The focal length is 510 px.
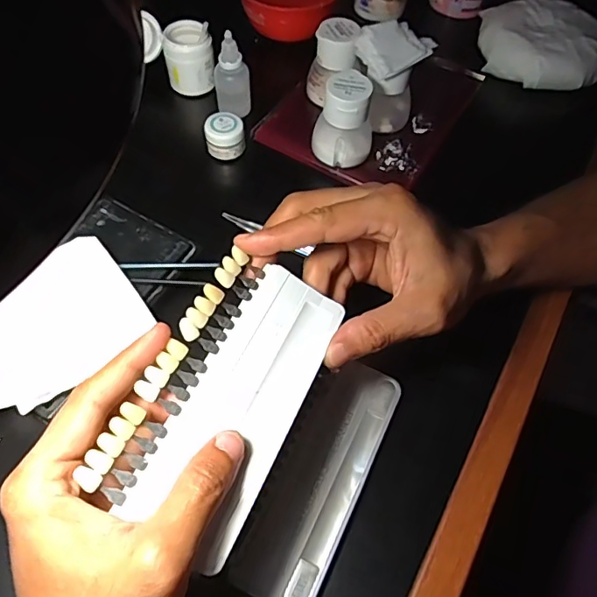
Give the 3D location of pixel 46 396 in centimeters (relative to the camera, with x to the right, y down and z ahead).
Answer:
(-15.2, 6.0, 30.7)

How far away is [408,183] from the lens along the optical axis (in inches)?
17.09

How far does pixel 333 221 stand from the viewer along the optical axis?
270 mm

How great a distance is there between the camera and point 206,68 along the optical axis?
0.47 m

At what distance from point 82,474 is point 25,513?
0.94 inches

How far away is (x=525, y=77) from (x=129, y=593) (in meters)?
0.53

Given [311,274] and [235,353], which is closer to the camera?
[235,353]

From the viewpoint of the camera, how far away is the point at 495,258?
0.31m

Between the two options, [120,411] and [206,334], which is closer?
[120,411]

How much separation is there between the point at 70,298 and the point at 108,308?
2.6cm

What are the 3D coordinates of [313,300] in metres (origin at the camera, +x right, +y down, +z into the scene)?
(0.009, 0.001, 0.288)

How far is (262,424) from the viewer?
0.25 metres

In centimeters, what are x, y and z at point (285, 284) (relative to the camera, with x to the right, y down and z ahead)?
(-0.7, -0.8, 28.5)

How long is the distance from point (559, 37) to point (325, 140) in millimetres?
263

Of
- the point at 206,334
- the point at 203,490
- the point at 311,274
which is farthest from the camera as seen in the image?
the point at 311,274

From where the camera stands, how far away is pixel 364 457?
0.32 meters

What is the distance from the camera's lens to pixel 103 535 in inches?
7.86

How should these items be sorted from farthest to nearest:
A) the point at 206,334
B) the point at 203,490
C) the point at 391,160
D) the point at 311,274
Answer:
the point at 391,160
the point at 311,274
the point at 206,334
the point at 203,490

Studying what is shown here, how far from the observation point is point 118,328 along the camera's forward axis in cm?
33.0

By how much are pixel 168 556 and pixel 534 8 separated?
0.58 metres

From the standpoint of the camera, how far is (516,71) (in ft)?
1.62

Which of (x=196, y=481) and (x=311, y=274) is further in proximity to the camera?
(x=311, y=274)

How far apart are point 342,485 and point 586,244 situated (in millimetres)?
224
